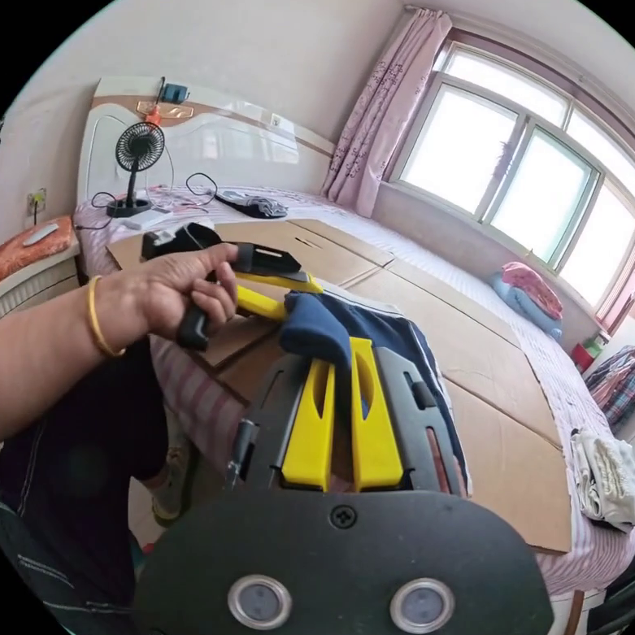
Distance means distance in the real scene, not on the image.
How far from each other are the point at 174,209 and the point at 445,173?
8.000 ft

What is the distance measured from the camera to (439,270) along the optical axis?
135.7 centimetres

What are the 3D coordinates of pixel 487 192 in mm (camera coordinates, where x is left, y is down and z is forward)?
(-1700, -1359, 1758)

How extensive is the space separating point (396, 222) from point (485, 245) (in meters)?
0.94

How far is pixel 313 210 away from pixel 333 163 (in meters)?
0.99

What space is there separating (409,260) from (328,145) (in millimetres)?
1584

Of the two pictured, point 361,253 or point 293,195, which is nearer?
point 361,253

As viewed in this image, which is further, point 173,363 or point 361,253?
point 361,253

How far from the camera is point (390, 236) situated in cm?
175.7

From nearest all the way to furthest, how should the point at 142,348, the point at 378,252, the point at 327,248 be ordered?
1. the point at 142,348
2. the point at 327,248
3. the point at 378,252

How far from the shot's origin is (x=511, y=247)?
67.77 inches

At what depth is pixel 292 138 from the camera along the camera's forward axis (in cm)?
153.8

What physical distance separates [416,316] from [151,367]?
611 millimetres

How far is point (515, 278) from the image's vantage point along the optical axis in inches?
55.18

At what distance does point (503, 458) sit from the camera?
247 mm

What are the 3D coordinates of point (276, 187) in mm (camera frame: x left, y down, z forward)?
(351, -1052, 1693)

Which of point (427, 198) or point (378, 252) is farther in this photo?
point (427, 198)

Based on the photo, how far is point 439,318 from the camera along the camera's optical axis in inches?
24.98

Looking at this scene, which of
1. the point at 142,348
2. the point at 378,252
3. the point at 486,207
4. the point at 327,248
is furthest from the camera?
the point at 486,207

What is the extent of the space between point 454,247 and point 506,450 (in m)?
2.19

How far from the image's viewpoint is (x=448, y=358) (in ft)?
1.49

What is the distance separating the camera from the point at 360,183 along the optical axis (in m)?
2.05

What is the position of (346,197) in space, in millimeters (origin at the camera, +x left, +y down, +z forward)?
(-273, -1228, 2150)
